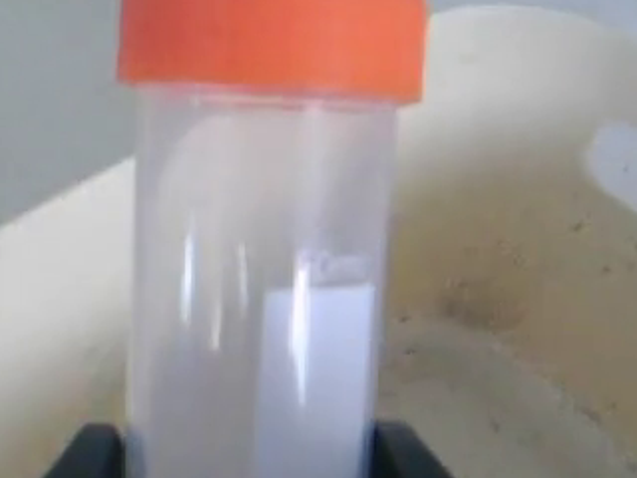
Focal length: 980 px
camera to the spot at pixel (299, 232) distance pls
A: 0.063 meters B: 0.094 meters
B
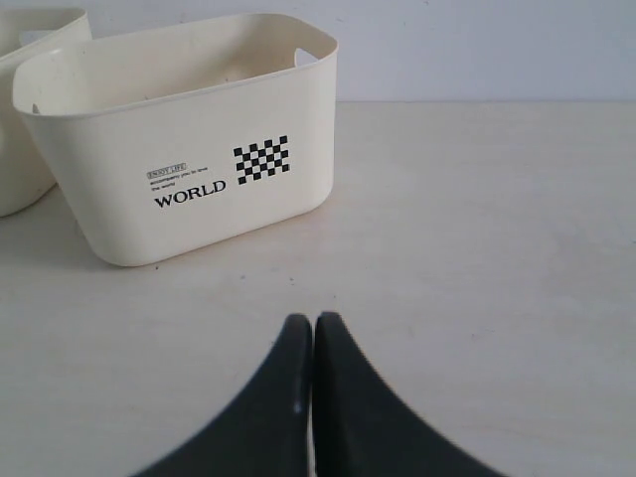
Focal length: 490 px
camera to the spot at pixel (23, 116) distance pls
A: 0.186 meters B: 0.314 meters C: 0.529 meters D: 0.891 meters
B
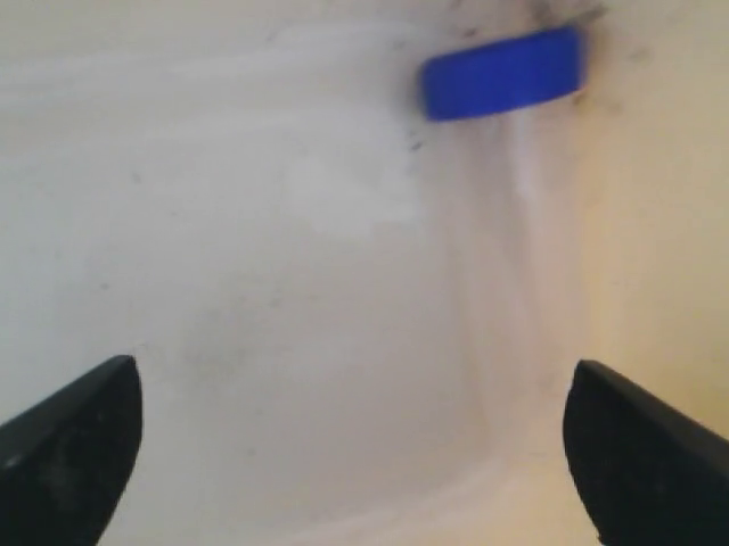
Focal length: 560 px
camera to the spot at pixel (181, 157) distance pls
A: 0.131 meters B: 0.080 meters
A
